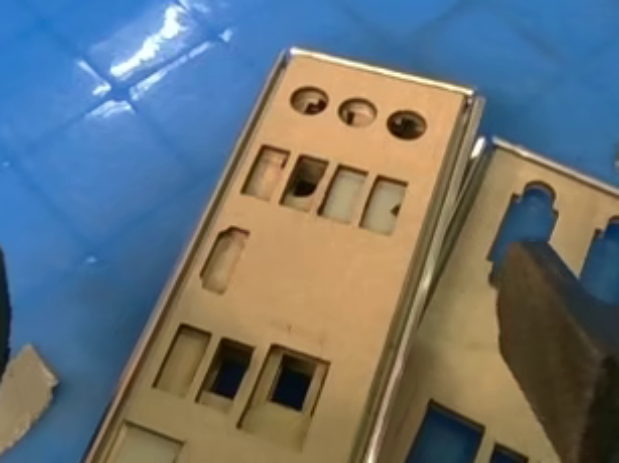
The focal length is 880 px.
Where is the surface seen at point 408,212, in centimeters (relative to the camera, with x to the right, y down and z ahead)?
(2.1, -0.4, 20.0)

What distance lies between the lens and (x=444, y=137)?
210 millimetres

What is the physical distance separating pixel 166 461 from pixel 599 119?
0.492 feet

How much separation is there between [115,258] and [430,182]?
0.248ft

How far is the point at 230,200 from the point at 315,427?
0.185 feet

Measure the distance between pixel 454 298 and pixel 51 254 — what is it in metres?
0.095

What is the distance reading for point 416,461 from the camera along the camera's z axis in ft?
0.627

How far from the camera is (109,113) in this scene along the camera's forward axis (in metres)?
0.229

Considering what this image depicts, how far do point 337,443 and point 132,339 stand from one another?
0.177ft

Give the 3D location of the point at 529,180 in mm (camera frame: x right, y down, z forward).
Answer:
(53, -13, 226)

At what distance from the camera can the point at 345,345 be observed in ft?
0.600

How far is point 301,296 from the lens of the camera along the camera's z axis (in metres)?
0.188

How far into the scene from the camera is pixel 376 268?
7.58 inches

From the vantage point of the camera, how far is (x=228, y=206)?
0.200m

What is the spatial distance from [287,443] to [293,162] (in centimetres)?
6.6

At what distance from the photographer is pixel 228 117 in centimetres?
23.3

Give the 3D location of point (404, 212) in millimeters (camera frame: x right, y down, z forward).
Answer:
(20, -4, 200)

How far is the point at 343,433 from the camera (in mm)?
173
